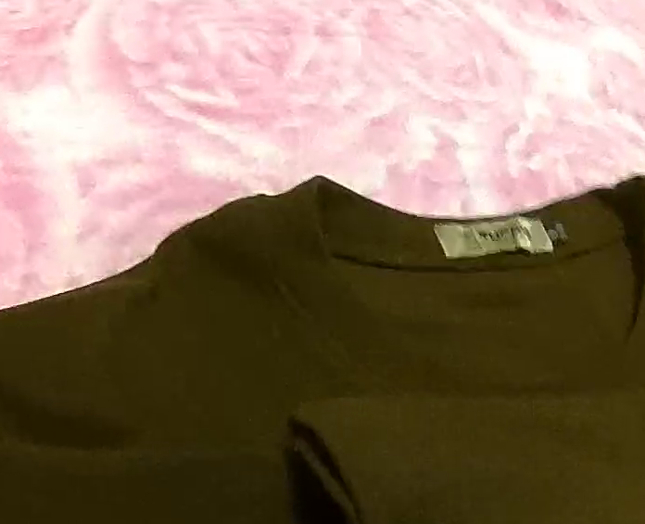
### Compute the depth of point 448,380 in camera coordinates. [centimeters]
23

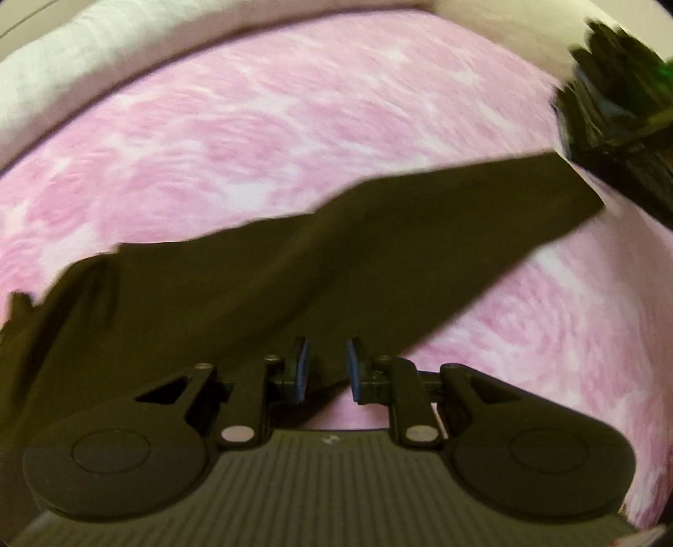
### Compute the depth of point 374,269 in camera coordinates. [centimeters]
22

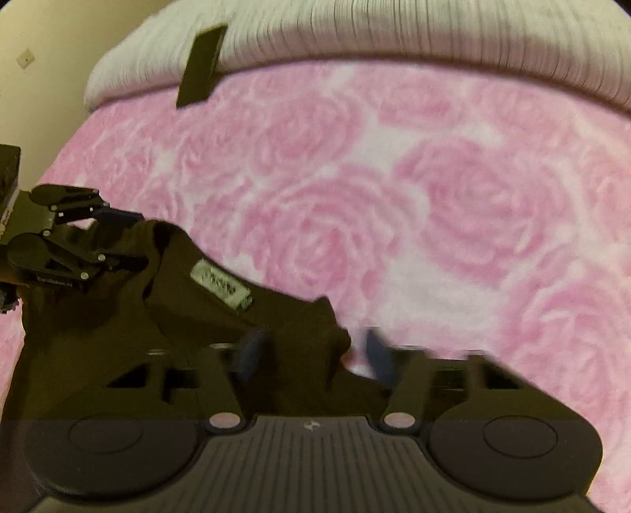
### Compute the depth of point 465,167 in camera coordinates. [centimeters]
19

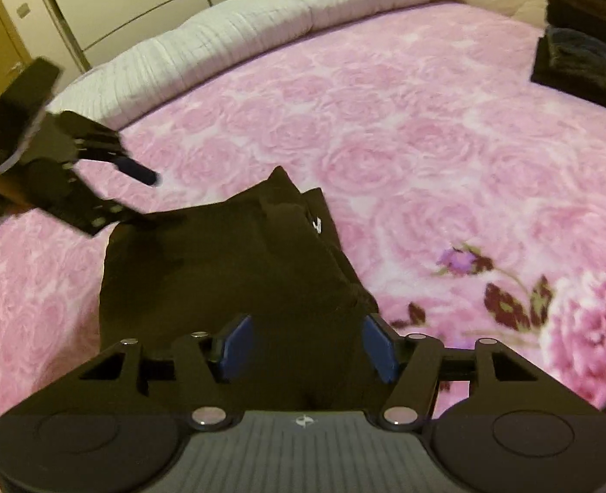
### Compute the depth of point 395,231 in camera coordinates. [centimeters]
30

